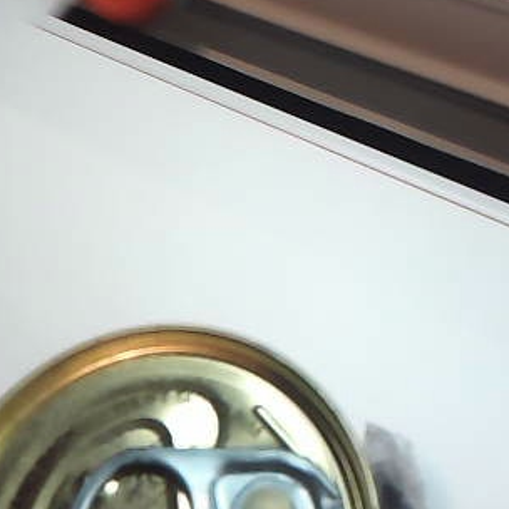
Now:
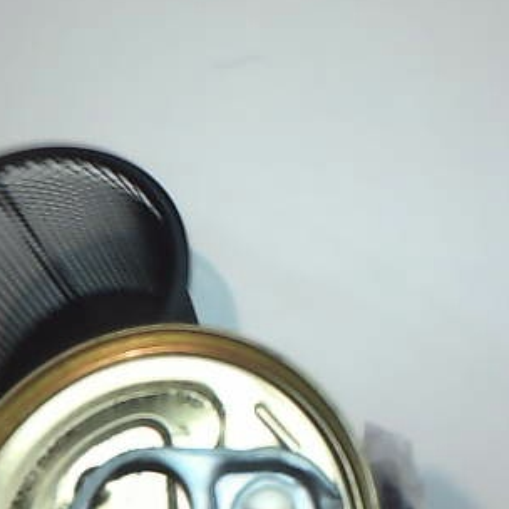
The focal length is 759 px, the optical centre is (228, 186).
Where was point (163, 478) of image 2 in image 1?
moved
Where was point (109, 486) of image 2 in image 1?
moved
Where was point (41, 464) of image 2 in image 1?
moved
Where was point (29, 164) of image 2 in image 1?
out of view
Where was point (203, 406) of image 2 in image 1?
moved
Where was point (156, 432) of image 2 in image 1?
moved
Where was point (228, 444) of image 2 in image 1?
moved
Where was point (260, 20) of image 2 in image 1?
out of view
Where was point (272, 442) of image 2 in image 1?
moved
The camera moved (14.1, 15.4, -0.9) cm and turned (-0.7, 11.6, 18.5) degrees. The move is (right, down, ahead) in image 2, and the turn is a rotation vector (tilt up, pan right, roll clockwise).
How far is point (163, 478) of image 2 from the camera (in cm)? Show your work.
Same point in image 1: it moved, so can't triangulate
Estimated depth: about 9.6 cm
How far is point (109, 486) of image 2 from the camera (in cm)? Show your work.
Same point in image 1: it moved, so can't triangulate
Estimated depth: about 9.6 cm
